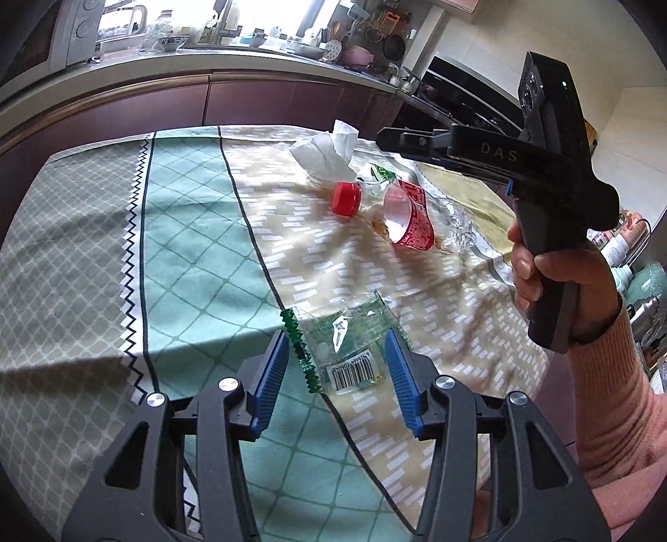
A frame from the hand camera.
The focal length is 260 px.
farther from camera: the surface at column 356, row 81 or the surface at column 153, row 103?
The surface at column 356, row 81

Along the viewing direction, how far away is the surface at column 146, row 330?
10.6 cm

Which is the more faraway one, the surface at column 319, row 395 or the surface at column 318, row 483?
The surface at column 319, row 395

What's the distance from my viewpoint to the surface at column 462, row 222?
35.3 cm

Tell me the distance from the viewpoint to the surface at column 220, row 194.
19.8 cm

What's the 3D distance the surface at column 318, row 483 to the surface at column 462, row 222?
37.2 cm

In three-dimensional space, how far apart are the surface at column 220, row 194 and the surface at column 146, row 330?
13.4 cm

